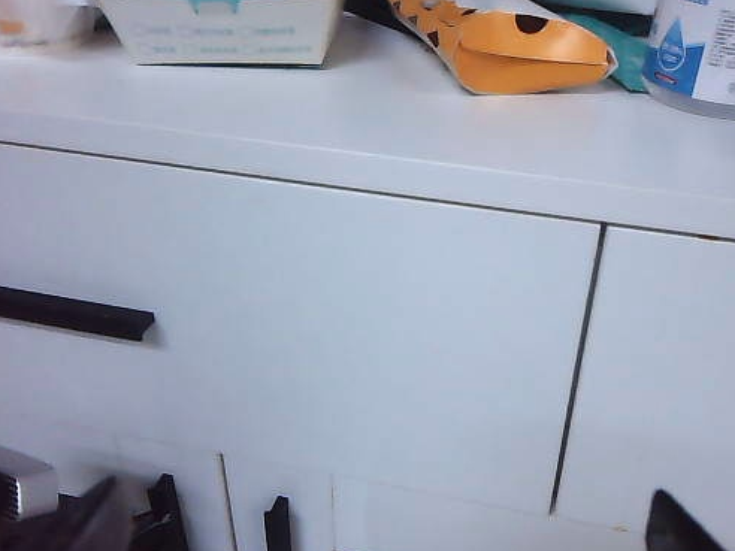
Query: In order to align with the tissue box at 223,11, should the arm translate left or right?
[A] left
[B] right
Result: [A] left
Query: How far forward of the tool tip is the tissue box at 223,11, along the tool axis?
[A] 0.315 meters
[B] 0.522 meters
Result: [A] 0.315 meters
